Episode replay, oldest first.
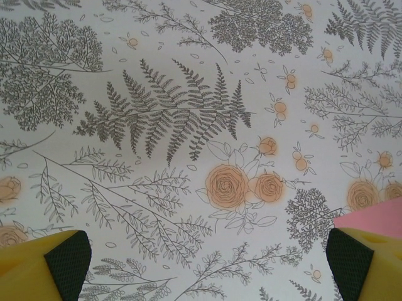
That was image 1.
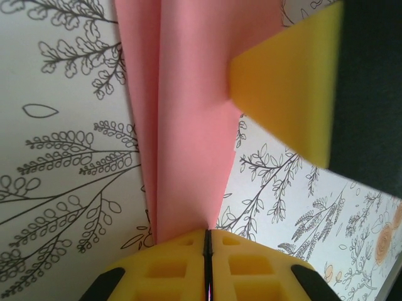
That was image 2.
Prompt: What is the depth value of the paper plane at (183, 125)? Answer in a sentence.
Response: The camera is separated from the paper plane at (183, 125) by 80mm.

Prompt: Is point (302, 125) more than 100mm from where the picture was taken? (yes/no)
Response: no

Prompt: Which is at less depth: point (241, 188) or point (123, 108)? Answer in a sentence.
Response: Between point (123, 108) and point (241, 188), the nearer to the camera turns out to be point (123, 108).

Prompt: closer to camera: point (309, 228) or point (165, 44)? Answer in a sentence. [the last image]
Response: Of point (309, 228) and point (165, 44), the shallower in depth is point (165, 44).

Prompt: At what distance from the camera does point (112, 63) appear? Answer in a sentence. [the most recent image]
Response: Point (112, 63) lies at roughly 67mm from the camera.

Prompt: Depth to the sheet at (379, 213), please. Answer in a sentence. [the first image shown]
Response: Seen from the camera, the sheet at (379, 213) lies at a depth of 250mm.

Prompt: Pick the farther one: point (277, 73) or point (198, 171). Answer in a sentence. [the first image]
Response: Ranking point (277, 73) and point (198, 171) by depth, the farther comes out as point (277, 73).

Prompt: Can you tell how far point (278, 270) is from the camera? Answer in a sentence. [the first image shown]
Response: Point (278, 270) is at a depth of 216mm.

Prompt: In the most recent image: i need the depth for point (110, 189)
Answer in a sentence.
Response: In camera coordinates, point (110, 189) has a depth of 72mm.

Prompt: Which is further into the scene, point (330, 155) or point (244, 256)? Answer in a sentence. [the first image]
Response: Ranking point (330, 155) and point (244, 256) by depth, the farther comes out as point (330, 155).

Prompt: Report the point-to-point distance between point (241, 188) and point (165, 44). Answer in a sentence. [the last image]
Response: Going straight from point (241, 188) to point (165, 44) covers 64mm.

